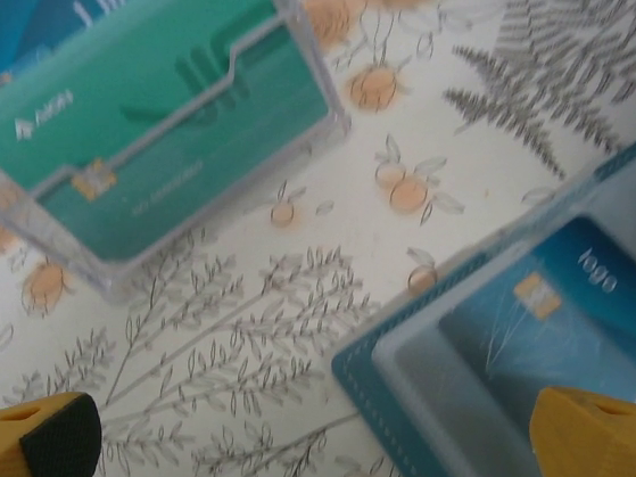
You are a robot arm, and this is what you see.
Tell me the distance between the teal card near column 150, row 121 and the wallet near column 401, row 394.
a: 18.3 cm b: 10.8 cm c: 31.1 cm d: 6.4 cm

b

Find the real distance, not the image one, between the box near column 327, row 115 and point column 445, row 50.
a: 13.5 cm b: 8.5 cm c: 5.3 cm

c

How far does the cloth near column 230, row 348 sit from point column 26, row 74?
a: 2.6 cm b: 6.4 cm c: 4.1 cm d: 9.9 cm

d

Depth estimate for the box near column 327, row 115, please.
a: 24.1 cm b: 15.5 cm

b

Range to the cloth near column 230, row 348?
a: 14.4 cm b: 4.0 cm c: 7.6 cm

a

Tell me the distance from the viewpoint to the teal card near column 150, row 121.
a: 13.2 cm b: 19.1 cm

a

